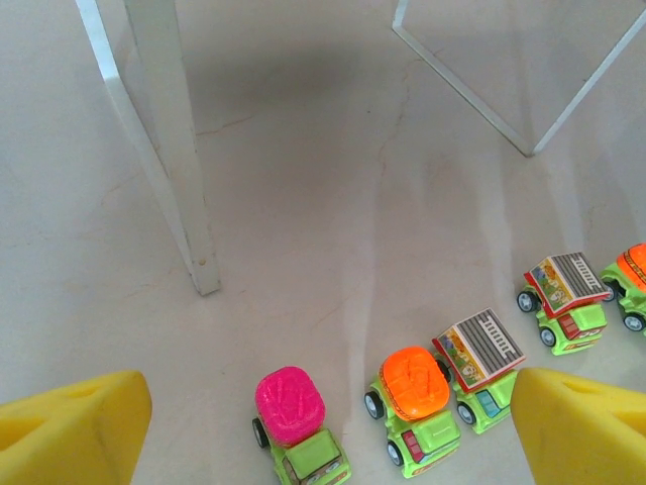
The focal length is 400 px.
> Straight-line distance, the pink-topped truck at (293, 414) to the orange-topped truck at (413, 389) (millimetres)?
about 52 millimetres
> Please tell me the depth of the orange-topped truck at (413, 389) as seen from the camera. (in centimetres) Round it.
about 17 centimetres
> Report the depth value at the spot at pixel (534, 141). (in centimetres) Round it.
about 34 centimetres
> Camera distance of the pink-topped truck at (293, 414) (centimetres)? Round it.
about 16 centimetres
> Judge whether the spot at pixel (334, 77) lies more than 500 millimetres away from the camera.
no
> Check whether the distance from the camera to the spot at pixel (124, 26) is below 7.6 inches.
no
